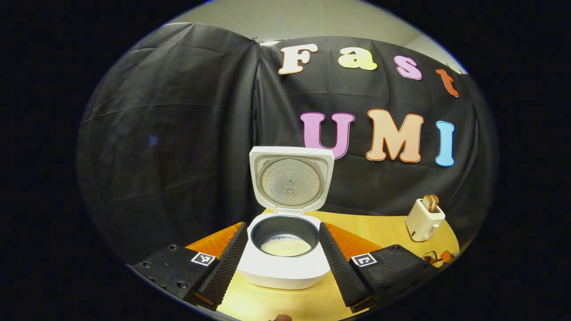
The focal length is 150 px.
Can you tell how much farther the camera is from the spot at pixel x=248, y=220 than from the spot at pixel x=259, y=158?
around 19.4 in
Can you tell how much farther the camera is from the spot at pixel x=190, y=117 than from the spot at pixel x=306, y=182?
around 3.4 in
Can you tell how much farther the camera is from the spot at pixel x=370, y=128 than from the spot at pixel x=286, y=212?
around 6.0 in
Quick one: depth of the spot at pixel x=353, y=85?
around 22.7 in
Distance, the spot at pixel x=190, y=117 to the spot at pixel x=248, y=220?
around 30.9 in
